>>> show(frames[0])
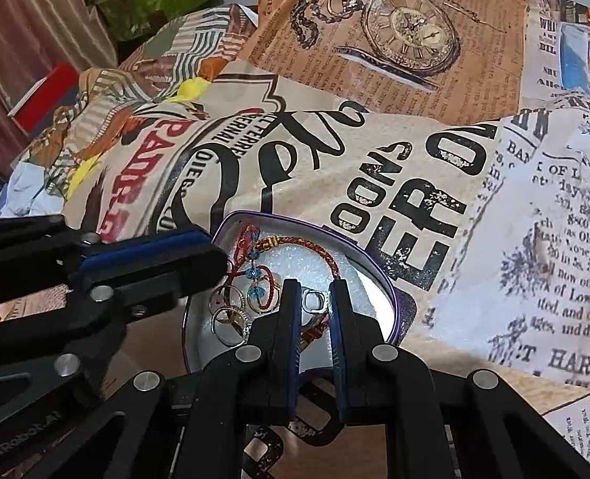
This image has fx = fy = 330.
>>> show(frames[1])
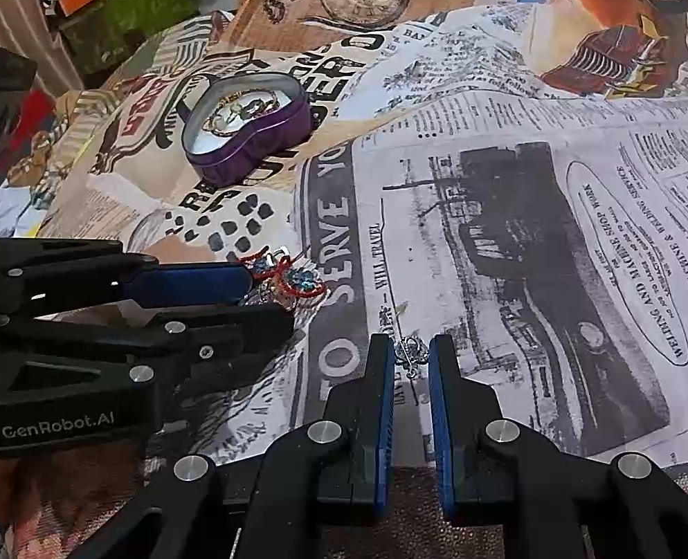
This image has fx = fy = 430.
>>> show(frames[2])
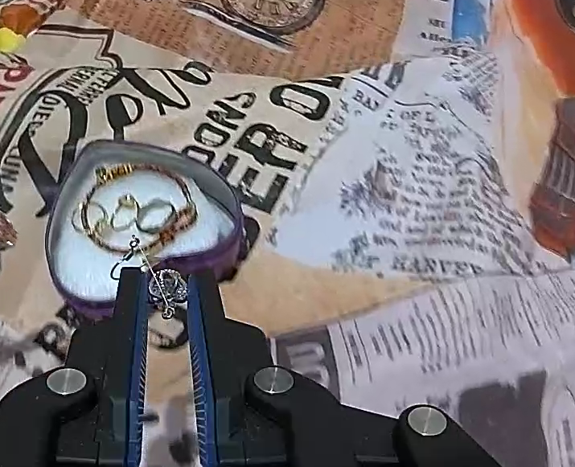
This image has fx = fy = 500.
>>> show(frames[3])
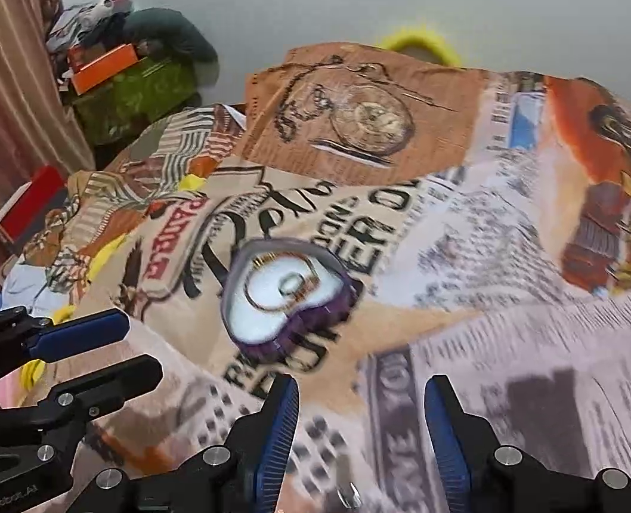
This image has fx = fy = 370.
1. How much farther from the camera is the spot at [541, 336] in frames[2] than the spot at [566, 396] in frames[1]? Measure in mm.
97 mm
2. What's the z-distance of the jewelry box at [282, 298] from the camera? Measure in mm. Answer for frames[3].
281 mm
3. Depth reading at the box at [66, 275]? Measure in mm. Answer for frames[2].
222 mm
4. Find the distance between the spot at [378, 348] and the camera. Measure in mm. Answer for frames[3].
244 mm
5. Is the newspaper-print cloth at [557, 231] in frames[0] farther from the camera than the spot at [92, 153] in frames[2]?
no
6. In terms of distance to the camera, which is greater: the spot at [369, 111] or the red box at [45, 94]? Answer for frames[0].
the red box at [45, 94]
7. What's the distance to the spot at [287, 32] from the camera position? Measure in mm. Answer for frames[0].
343 mm
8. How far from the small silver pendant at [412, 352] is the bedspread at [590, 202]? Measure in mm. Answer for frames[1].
136 mm
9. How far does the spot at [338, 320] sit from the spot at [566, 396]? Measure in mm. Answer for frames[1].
92 mm
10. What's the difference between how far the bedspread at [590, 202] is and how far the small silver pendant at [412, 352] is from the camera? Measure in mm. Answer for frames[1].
48 mm
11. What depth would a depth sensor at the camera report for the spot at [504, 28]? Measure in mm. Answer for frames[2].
526 mm
